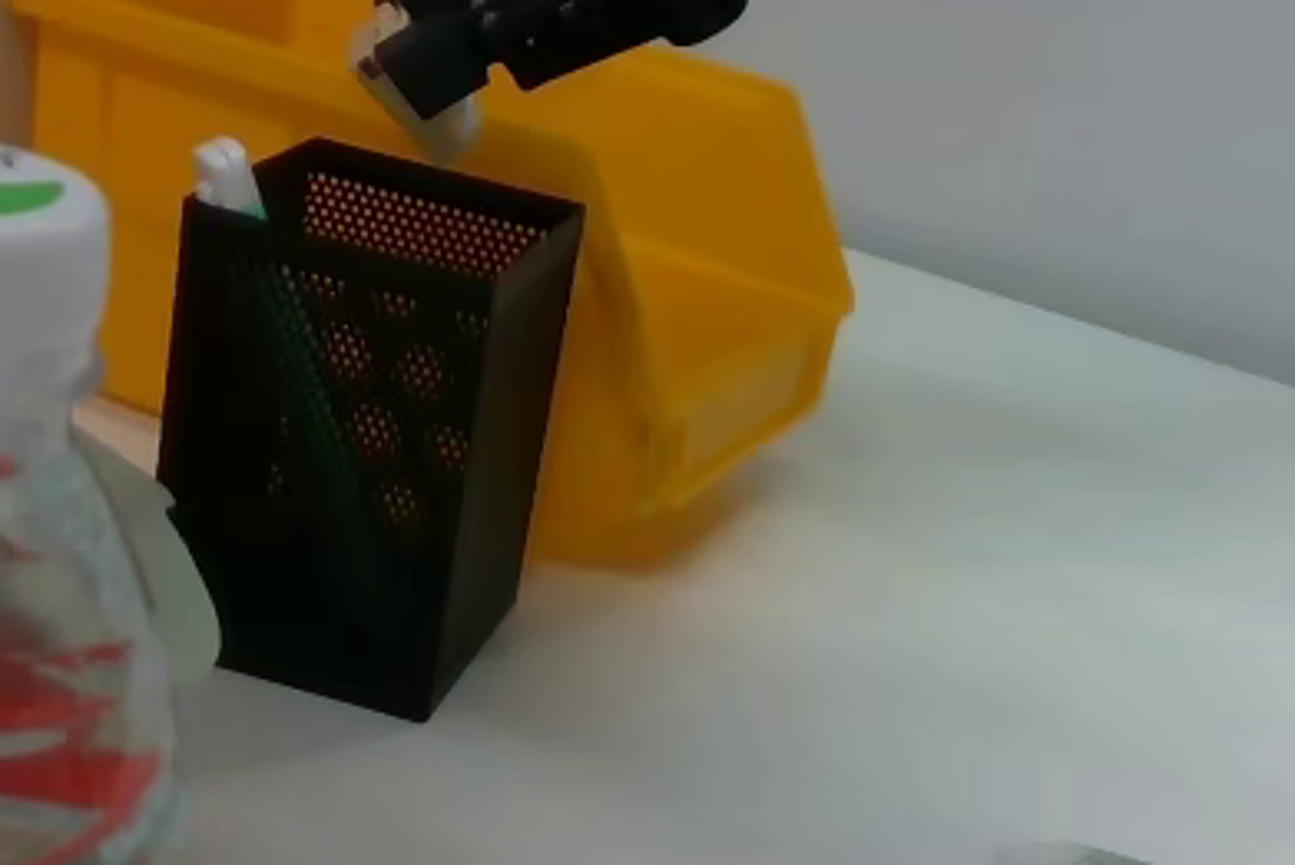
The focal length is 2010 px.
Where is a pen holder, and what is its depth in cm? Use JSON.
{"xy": [369, 333], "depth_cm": 43.4}
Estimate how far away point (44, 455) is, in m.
0.201
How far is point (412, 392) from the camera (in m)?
0.437
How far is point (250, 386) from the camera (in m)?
0.442
